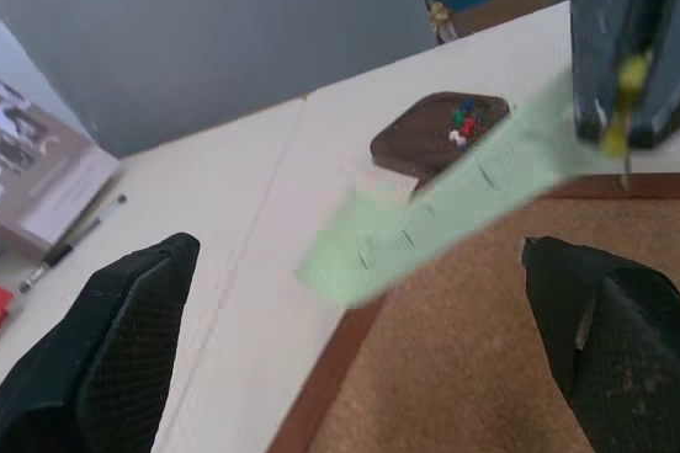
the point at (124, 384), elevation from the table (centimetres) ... 15
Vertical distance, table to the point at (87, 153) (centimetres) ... 5
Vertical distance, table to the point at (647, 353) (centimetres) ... 13
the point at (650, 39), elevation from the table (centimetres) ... 15
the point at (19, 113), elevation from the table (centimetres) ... 13
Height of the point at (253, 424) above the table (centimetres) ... 0
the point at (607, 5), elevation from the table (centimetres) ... 16
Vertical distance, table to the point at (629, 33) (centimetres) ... 16
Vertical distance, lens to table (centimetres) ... 19
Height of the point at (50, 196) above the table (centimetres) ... 5
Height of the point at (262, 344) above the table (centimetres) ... 0
